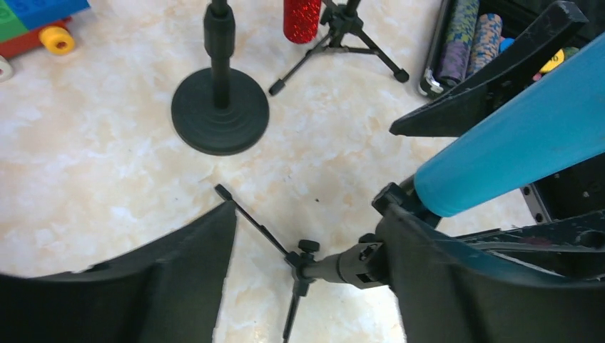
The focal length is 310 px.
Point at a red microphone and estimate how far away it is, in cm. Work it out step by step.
Pixel: (303, 30)
Opposite edges: (284, 21), (317, 22)
Apparent size = √((317 - 284)² + (22 - 21)²) = 33 px
True size ≈ 3.5 cm
Distance = focal length · true size / apparent size = 310 · 3.5 / 33 = 32.9 cm
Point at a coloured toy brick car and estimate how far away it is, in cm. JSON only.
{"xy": [34, 19], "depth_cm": 30.7}
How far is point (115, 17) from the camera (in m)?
0.37
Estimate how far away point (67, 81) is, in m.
0.33
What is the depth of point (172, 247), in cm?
9.0
